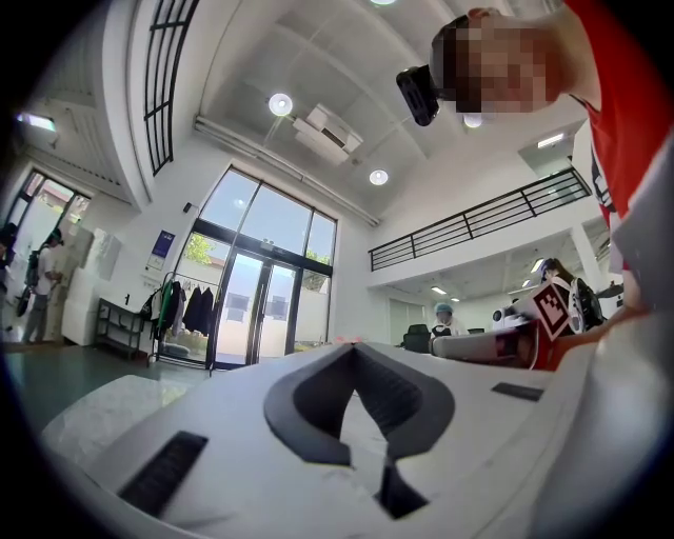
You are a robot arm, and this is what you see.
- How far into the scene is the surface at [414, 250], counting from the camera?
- That's 4387 millimeters.
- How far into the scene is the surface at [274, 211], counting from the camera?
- That's 4058 millimeters.
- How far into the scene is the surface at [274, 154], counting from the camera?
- That's 3417 millimeters.
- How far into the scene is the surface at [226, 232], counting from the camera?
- That's 3094 millimeters.
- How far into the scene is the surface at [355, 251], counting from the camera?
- That's 5303 millimeters.
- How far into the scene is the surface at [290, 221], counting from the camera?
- That's 4325 millimeters.
